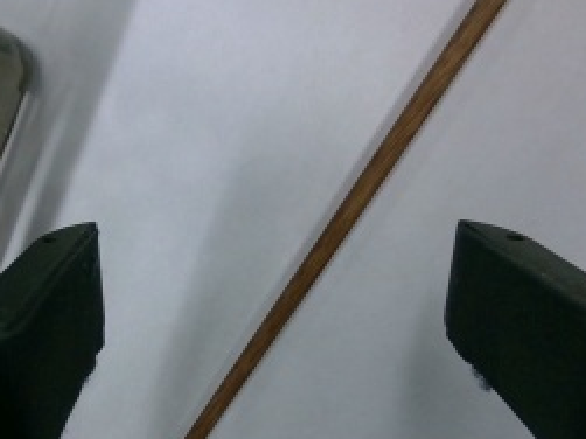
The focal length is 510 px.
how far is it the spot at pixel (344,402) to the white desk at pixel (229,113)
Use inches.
~3.7 in
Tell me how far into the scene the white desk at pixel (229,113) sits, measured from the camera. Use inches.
~6.0 in
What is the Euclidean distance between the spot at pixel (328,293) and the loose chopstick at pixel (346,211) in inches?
~1.0 in
